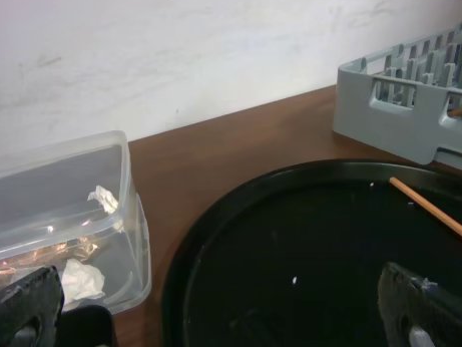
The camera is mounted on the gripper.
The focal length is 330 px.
How far off is the white tissue at pixel (82, 277) from the hand's fingertips (centimeters)? Tell me briefly.
Answer: 23.9 cm in a straight line.
